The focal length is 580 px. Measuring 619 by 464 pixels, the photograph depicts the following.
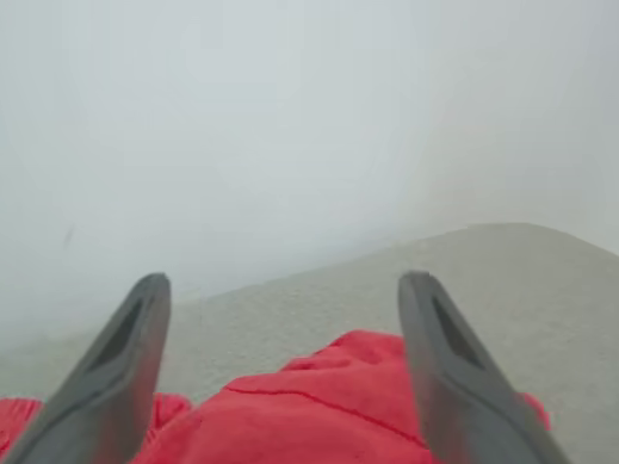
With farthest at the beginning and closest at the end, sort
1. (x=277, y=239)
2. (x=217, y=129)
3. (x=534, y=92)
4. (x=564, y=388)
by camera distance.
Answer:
(x=534, y=92), (x=277, y=239), (x=217, y=129), (x=564, y=388)

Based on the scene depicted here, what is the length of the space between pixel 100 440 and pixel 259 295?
1.169 ft

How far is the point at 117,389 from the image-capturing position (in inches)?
3.13

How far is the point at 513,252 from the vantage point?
587mm

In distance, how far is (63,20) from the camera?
427mm

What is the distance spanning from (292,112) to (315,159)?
58 mm

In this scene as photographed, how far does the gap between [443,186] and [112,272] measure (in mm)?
428

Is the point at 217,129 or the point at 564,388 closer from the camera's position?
the point at 564,388

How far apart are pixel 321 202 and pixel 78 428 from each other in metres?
0.57

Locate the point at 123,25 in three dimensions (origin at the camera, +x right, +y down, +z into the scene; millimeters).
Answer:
(-145, -161, 455)

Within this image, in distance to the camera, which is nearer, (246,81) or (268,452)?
(268,452)

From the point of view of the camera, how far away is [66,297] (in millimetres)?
499

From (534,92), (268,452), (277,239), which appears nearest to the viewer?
(268,452)

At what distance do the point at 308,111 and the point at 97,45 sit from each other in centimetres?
21.5

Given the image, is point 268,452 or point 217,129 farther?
point 217,129

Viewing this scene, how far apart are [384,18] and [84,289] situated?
39.4 centimetres

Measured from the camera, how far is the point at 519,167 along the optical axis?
82.9 cm

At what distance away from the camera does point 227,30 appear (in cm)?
50.7

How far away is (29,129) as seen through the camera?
436mm

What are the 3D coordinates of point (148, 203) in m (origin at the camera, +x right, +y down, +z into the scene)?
(-0.144, -0.025, 0.516)

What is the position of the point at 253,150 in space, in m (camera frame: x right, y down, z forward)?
(-0.054, -0.078, 0.565)

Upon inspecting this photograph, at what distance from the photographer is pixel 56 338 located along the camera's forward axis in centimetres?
50.4

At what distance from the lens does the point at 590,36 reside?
809 millimetres
